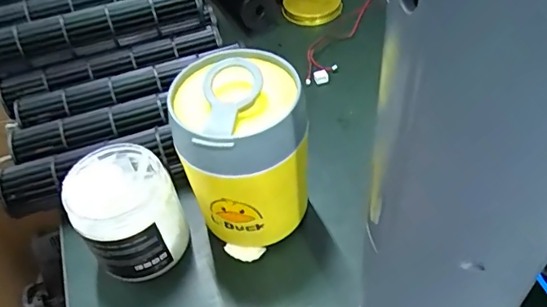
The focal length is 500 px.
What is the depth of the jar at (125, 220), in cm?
37.8
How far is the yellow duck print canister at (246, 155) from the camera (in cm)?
36.8
